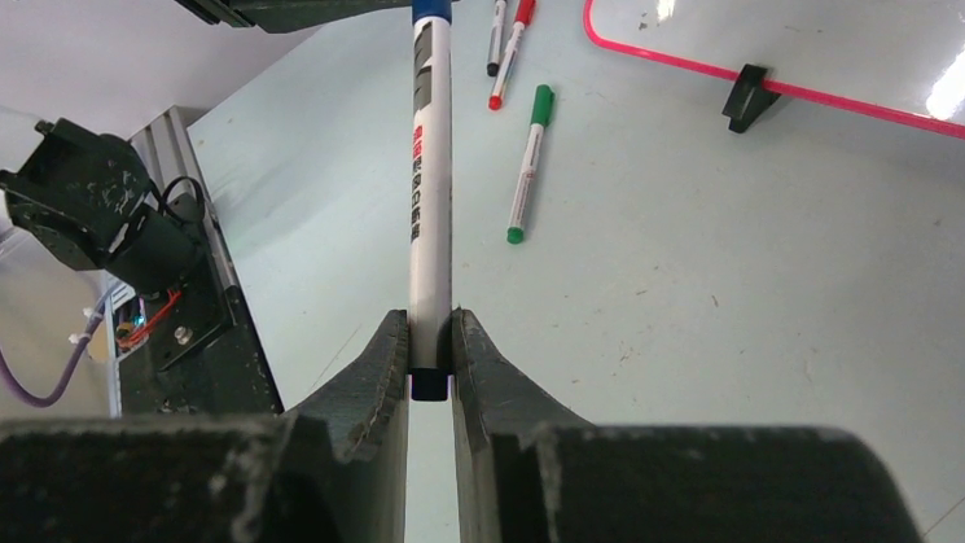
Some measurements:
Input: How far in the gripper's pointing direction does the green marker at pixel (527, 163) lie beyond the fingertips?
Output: ~212 mm.
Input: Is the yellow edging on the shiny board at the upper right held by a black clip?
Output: The board's edging is pinkish-red, not yellow, and a black clip-like piece sits at its edge.
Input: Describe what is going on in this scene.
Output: A dark gripper holds a white-bodied marker upright between its two fingers above a pale, scuffed table. Other markers lie on the surface, and part of a shiny board shows at the upper right. Black machinery with some cables is on the left.
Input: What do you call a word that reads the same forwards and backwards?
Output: A palindrome
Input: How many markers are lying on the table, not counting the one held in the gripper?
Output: Three markers are lying on the table.
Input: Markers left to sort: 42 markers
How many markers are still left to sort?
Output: 42 markers
